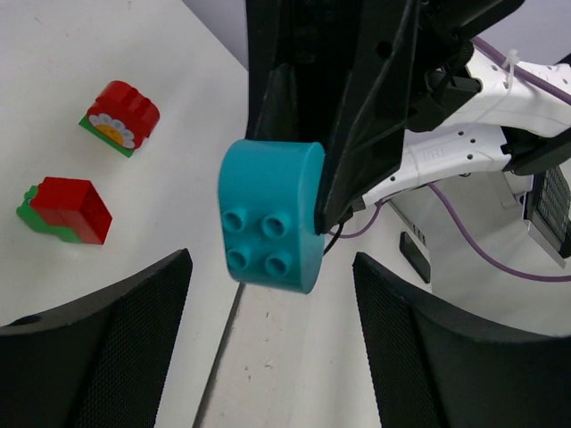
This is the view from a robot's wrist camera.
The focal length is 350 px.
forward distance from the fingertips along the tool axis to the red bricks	10.0 cm
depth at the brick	11.7 cm
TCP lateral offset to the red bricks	left: 17.4 cm
